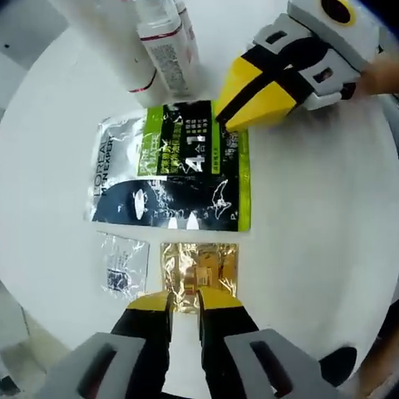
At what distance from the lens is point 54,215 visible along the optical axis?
16.3 cm

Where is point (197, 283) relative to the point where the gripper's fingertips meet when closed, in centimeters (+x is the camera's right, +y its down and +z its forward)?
(1.4, 1.0, 1.1)

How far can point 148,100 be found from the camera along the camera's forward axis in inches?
5.89

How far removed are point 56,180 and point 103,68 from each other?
0.629ft

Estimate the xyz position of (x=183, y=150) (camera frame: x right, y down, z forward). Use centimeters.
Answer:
(-1.3, -4.2, 14.7)

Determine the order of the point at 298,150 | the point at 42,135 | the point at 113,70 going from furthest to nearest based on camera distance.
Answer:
the point at 42,135
the point at 298,150
the point at 113,70

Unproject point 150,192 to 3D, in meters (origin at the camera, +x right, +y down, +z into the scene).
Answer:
(-0.042, -0.006, 0.146)

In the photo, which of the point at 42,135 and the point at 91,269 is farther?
the point at 42,135

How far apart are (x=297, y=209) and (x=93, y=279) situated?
0.670 ft

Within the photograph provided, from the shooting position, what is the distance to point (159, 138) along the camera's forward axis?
152 millimetres

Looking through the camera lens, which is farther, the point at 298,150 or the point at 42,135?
the point at 42,135

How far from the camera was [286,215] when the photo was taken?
0.130 metres

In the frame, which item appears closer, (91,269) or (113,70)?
(113,70)

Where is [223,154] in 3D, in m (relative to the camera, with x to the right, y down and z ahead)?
(0.020, -0.038, 0.142)

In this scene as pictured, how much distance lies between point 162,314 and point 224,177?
0.352ft

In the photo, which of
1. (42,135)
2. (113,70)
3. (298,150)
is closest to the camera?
(113,70)

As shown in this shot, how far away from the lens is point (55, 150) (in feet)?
0.590

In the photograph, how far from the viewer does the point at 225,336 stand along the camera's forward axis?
5.9cm

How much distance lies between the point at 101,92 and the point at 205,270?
250 millimetres

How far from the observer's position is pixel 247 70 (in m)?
0.084

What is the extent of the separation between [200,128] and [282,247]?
0.122 meters

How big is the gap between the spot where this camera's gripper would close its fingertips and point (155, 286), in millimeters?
32

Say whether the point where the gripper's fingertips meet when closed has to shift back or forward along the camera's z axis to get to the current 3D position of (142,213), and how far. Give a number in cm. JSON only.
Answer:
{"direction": "forward", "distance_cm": 2.5}

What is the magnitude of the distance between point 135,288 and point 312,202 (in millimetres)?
174

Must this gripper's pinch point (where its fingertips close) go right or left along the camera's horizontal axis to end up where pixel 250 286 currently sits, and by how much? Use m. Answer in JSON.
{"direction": "right", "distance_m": 0.057}

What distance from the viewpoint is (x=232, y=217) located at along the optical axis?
134 mm

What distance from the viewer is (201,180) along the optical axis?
142mm
